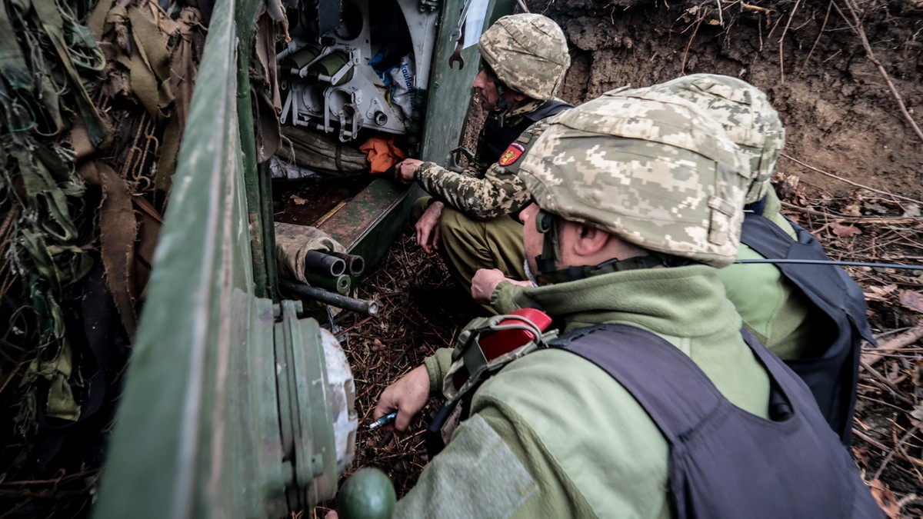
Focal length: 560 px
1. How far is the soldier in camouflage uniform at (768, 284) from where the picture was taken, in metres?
It's 1.007m away.
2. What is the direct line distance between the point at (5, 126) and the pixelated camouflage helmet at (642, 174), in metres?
About 0.863m, straight-line.
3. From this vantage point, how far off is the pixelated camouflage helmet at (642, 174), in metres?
Roughly 0.733m from the viewpoint.
